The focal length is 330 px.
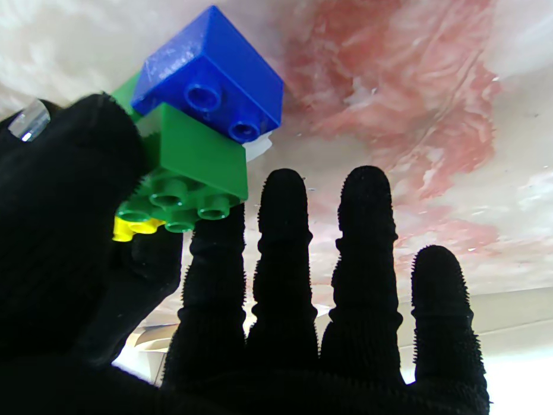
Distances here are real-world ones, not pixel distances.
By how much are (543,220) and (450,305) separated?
139 mm

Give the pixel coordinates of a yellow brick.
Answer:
(128, 229)

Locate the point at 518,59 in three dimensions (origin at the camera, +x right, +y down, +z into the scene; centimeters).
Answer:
(7.6, -4.6, 10.4)

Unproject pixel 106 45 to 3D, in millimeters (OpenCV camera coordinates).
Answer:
(-53, -50, 100)

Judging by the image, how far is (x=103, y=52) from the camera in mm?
103

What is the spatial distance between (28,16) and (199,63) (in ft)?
0.18

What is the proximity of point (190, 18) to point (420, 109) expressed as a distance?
0.09 meters

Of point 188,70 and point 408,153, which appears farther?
point 408,153

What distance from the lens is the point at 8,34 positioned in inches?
3.81

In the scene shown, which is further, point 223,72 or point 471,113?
point 471,113

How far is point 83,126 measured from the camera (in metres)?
0.06

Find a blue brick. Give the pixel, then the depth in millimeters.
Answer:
(208, 79), 87 millimeters

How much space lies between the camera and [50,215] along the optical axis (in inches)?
2.04

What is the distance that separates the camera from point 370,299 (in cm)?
11.1

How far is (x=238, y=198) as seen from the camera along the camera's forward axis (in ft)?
0.34

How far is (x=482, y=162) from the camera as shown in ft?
0.50

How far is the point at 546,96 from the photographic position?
11.7cm

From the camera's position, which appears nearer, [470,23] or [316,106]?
[470,23]

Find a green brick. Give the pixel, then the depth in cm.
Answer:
(193, 156), 9.1 cm

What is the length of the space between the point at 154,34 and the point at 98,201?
6.4cm
